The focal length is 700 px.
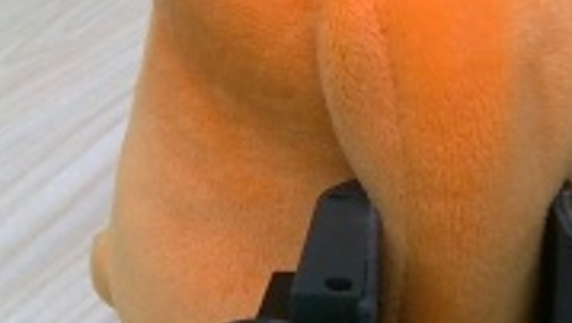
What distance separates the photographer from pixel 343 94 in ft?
0.301

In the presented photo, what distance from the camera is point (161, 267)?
12.8 centimetres

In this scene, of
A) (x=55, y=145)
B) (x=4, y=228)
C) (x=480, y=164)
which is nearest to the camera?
(x=480, y=164)

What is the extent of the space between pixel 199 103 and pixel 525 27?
0.050m

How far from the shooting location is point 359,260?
0.080 m

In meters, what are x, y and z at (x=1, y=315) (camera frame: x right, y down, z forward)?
(-0.078, 0.044, 0.208)

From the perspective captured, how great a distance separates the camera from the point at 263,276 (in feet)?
0.371

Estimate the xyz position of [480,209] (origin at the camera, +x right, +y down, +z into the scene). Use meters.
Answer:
(0.025, 0.006, 0.087)

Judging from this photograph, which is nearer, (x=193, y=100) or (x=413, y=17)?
(x=413, y=17)

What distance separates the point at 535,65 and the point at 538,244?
2.4 centimetres

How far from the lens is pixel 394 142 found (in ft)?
0.292

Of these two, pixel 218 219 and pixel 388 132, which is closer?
pixel 388 132

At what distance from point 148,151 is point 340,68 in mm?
46

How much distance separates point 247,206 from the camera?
0.112 meters

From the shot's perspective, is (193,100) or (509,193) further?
(193,100)

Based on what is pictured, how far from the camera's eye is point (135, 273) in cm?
13.8

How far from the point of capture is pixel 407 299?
0.092 metres

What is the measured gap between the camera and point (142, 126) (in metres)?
0.125

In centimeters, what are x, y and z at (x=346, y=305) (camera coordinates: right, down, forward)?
(0.7, 1.5, 7.3)

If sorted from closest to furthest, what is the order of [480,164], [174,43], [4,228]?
[480,164] → [174,43] → [4,228]

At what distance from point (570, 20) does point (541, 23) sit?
15 mm

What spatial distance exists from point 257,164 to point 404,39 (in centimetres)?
3.2

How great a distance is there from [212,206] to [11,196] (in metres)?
0.146
